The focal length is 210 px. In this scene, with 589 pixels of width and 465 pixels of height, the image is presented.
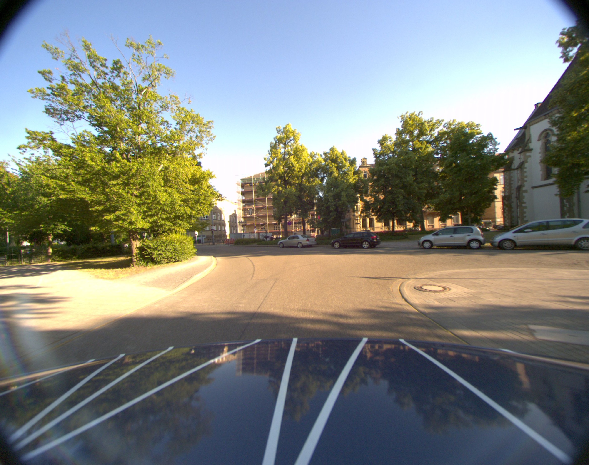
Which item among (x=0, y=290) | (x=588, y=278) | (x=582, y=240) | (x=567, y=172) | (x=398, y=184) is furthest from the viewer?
(x=398, y=184)

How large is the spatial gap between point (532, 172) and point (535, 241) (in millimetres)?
20071

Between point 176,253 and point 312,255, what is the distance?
836 cm

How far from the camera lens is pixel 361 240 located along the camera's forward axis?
16760 millimetres

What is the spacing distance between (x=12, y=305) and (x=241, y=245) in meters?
26.8

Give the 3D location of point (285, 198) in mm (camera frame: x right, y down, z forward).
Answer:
(-1345, -4654, 26467)

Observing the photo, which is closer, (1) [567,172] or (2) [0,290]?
(2) [0,290]

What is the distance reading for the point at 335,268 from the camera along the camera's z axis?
9.26 m

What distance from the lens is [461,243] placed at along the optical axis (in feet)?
41.9

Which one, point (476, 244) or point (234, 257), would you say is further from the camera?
point (234, 257)

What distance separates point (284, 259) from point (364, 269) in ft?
18.8

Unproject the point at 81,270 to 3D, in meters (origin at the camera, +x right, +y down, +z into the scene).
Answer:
(-12.71, 2.10, 12.27)

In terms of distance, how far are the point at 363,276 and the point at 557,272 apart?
6614 millimetres

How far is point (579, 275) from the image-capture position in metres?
6.52

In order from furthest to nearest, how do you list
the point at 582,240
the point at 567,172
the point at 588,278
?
the point at 567,172, the point at 582,240, the point at 588,278

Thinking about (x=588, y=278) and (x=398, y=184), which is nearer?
(x=588, y=278)

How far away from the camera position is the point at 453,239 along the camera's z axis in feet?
42.6

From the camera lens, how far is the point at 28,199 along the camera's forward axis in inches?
612

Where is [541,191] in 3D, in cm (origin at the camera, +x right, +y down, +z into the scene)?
(2656, -465, 2237)

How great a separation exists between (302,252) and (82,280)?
12.8 metres

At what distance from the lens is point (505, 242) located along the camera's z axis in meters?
11.5

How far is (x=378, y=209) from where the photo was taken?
23.0 meters

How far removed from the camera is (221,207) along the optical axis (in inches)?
2900
